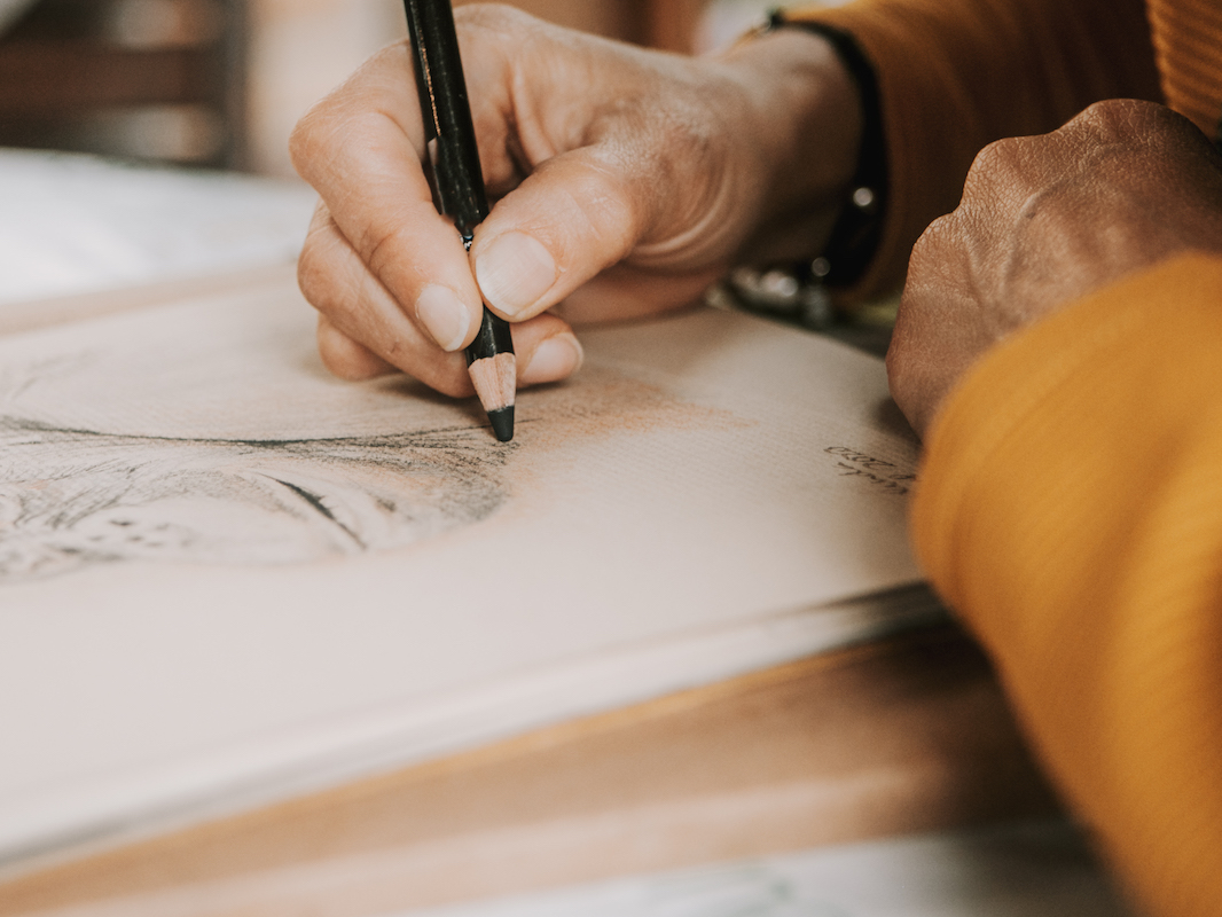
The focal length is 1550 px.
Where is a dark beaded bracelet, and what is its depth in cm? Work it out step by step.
Position in the image: (866, 167)
Edge pixels: (841, 29), (856, 280)
Size in pixels = √((856 - 841)² + (280 - 29)²) = 251 px
True size ≈ 6.3 cm
Distance from the camera = focal length × true size / size in pixels = 1550 × 6.3 / 251 = 38.9 cm
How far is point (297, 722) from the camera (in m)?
0.18
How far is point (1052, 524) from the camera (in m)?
0.18
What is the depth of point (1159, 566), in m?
0.17
